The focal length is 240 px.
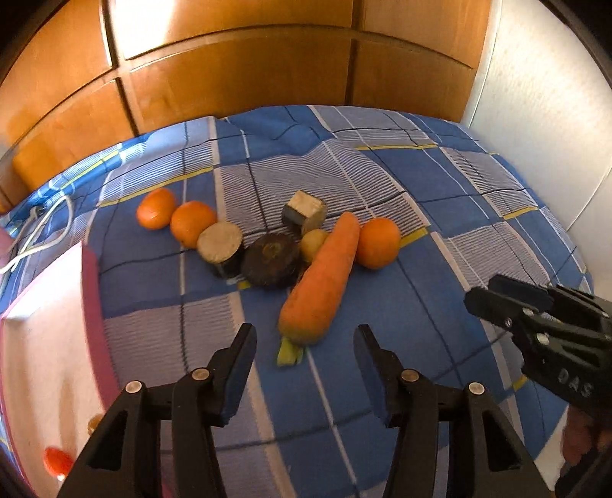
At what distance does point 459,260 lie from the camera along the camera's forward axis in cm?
18.4

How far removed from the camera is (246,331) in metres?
0.101

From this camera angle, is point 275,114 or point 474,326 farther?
point 275,114

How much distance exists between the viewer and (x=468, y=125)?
462 mm

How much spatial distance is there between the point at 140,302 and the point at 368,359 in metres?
0.171

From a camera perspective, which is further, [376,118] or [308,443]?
[376,118]

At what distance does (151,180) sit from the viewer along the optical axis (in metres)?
0.232

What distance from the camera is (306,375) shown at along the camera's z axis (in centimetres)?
13.4

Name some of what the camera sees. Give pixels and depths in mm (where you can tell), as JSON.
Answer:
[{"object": "orange", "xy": [378, 243], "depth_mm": 159}, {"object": "pink-rimmed tray", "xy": [89, 290]}, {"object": "white wall", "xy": [536, 114]}, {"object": "large carrot", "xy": [321, 279], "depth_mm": 137}, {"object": "red tomato", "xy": [57, 462]}]

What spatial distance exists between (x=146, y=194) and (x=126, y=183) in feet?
0.168

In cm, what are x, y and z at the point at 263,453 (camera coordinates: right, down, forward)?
(-2.4, 10.9, 10.3)

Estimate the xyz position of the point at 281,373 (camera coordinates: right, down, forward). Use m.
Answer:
(-0.014, 0.066, 0.134)

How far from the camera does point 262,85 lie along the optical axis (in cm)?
30.2

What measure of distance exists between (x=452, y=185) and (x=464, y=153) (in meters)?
0.145

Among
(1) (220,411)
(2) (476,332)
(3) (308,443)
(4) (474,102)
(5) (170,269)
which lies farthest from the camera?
(4) (474,102)

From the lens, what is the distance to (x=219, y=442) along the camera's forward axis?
0.105 meters

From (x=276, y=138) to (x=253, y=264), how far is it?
0.209m

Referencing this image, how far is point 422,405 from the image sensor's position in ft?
0.176
